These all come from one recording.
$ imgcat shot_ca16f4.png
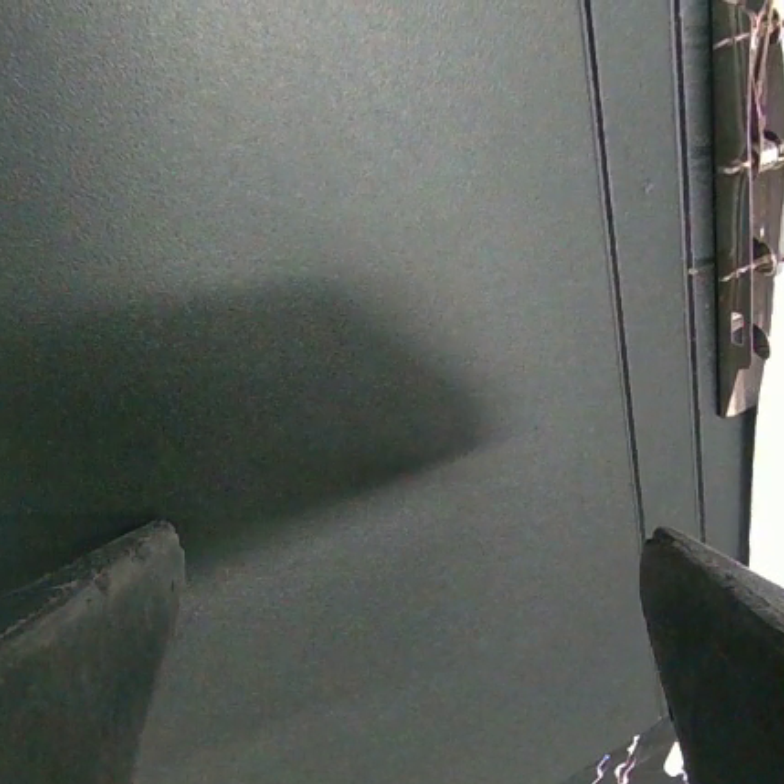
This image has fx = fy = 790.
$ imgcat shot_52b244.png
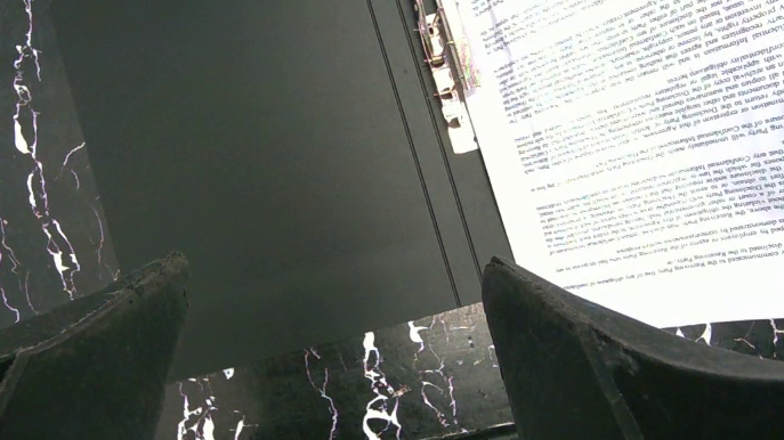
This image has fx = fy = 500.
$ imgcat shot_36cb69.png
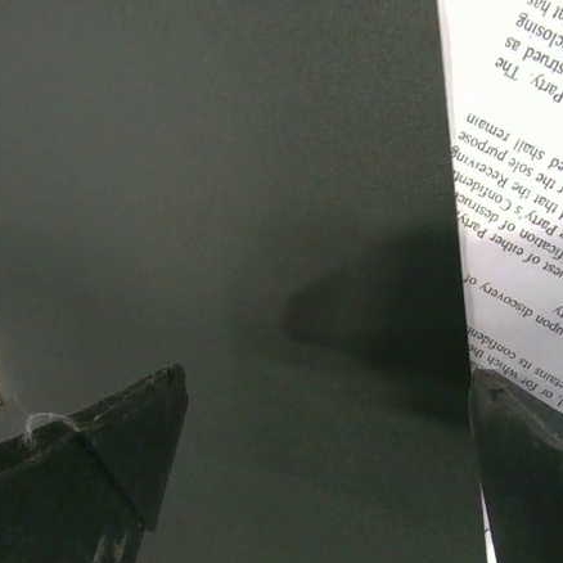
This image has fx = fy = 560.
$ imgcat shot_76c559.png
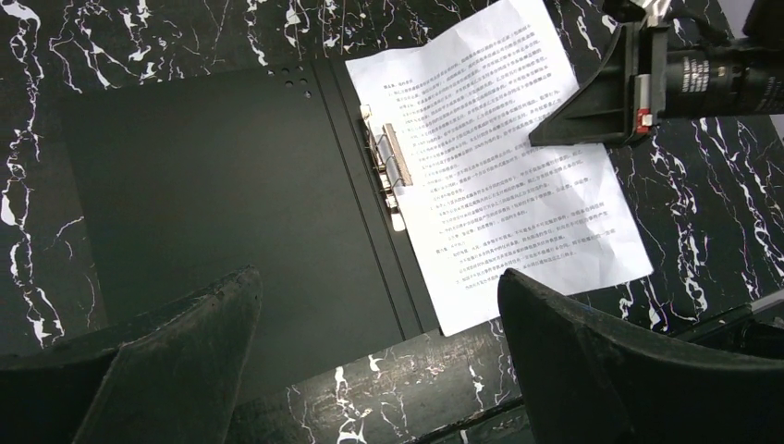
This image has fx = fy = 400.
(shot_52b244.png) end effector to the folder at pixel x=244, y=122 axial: 0.195 m.
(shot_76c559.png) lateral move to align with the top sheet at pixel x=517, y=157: Right by 0.134 m.
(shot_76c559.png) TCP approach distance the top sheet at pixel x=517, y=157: 0.221 m.
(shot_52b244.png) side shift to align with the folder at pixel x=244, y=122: Left by 0.069 m.
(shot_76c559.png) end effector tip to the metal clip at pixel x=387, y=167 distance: 0.269 m.
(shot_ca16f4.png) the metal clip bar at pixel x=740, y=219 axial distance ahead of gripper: 0.064 m.
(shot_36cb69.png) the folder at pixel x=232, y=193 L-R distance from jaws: Left by 0.025 m.
